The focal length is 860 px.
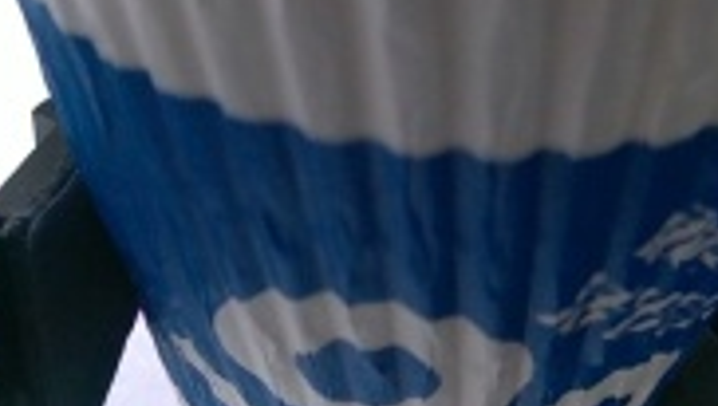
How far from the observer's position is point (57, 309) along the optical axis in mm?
77

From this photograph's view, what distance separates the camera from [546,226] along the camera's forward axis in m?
0.057

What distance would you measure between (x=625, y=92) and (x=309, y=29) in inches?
0.73

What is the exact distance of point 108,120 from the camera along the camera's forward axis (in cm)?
6.1

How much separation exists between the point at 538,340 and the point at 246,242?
2.3 cm

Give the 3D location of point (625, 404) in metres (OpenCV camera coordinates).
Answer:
(0.024, 0.018, 0.079)

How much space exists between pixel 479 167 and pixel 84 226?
0.042 m

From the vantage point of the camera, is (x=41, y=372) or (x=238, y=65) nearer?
(x=238, y=65)

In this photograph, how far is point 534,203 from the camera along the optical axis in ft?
0.183

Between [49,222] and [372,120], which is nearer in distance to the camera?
[372,120]

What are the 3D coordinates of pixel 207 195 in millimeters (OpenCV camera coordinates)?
(-11, -1, 61)

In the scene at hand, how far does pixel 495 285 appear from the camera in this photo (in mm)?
62

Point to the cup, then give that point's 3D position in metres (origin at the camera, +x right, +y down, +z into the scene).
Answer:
(447,49), at (0.005, -0.008, 0.047)

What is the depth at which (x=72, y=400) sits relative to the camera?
8.1 cm

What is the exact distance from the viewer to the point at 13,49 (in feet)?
0.971

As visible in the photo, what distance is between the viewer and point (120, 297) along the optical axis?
88mm
